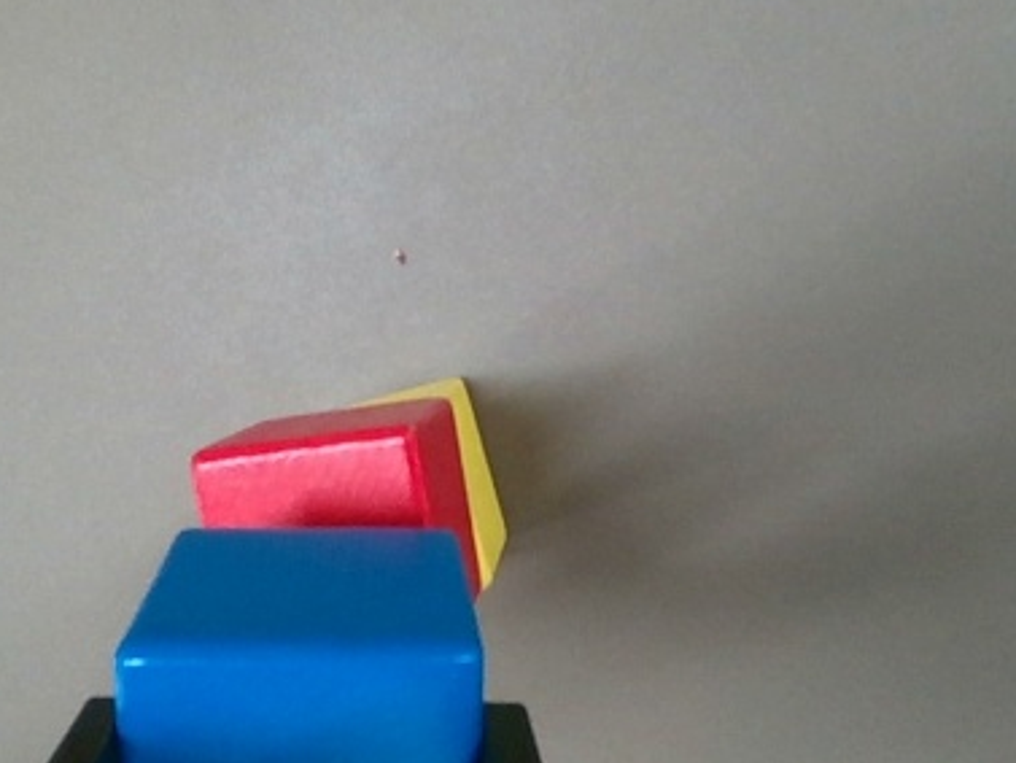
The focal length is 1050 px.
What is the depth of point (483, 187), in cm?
29.3
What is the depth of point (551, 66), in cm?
28.5
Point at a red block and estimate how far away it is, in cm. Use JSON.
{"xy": [378, 465], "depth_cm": 20.4}
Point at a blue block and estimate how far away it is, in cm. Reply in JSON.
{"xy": [300, 667], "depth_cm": 14.4}
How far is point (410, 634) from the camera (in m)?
0.148
